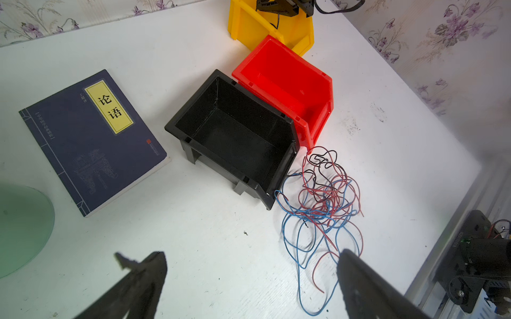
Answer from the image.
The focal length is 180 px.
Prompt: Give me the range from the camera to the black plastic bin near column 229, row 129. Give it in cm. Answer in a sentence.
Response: The black plastic bin near column 229, row 129 has a depth from the camera of 32.9 centimetres.

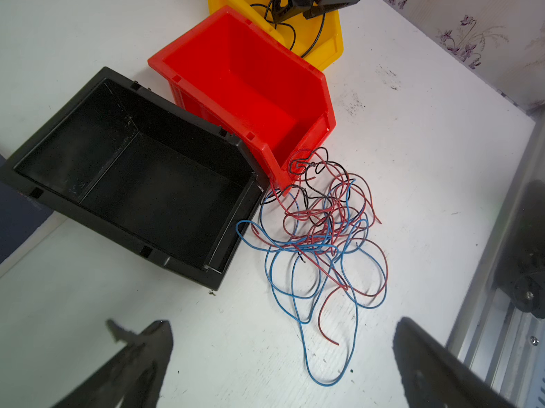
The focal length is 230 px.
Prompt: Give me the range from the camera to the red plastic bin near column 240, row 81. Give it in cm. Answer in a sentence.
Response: The red plastic bin near column 240, row 81 has a depth from the camera of 33.1 centimetres.

